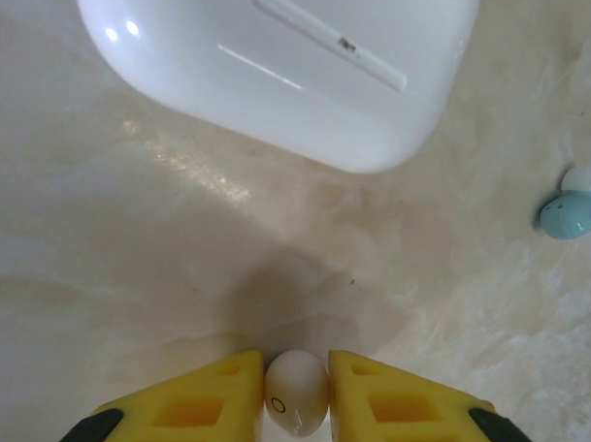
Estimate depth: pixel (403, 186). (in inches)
approx. 3.8 in
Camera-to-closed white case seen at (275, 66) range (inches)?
approx. 1.9 in
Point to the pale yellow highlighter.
no pale yellow highlighter in view
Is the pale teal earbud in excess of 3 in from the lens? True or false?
true
